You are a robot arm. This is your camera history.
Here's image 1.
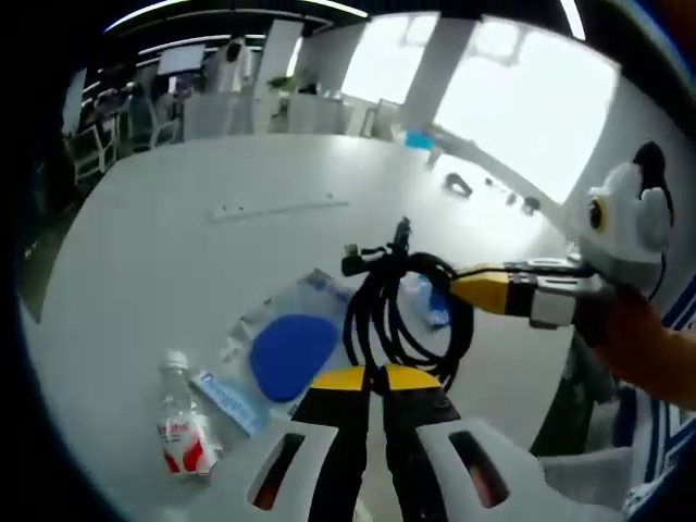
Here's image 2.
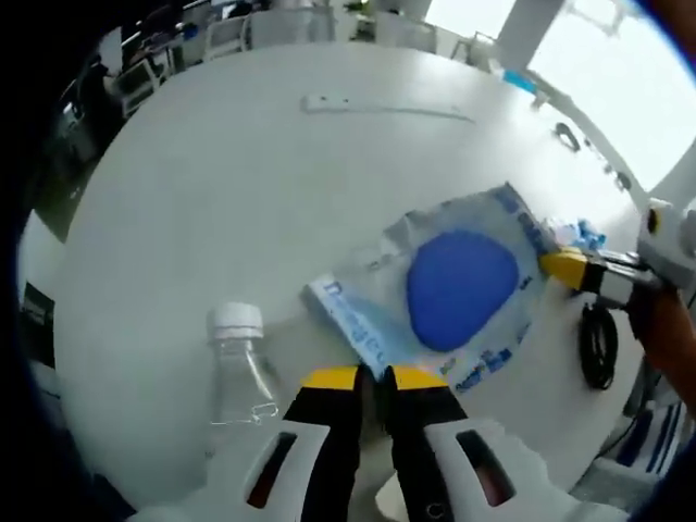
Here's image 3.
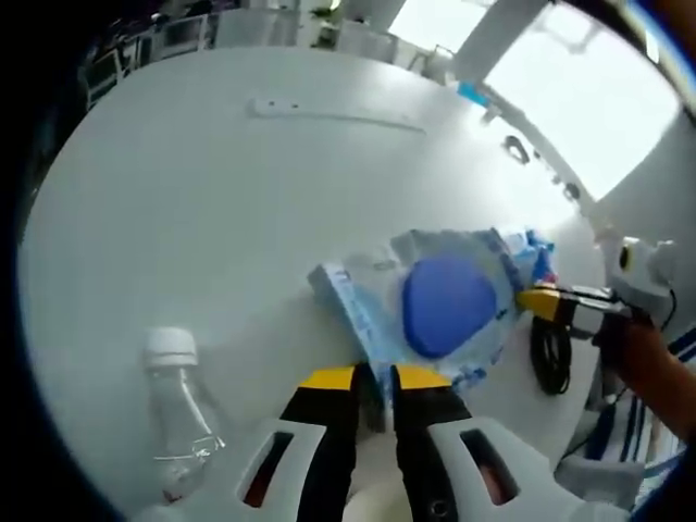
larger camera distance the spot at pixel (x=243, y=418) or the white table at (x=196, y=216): The white table at (x=196, y=216)
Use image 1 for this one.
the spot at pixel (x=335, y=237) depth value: 0.4 meters
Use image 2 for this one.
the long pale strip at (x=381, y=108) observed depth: 0.3 meters
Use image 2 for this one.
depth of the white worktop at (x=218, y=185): 0.2 meters
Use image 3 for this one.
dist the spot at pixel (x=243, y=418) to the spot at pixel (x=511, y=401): 0.2 meters
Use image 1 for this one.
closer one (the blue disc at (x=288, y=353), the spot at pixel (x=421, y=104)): The blue disc at (x=288, y=353)
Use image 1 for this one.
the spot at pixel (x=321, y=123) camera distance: 1.3 meters
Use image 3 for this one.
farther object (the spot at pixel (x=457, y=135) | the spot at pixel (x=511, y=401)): The spot at pixel (x=457, y=135)
